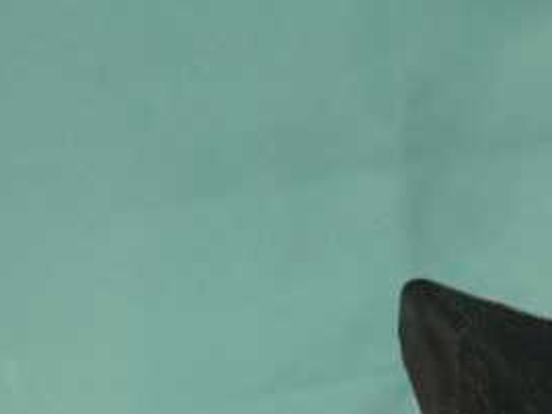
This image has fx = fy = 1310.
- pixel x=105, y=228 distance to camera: 410 mm
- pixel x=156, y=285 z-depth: 422 mm
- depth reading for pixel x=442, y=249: 441 mm
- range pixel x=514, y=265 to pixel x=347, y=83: 92 mm
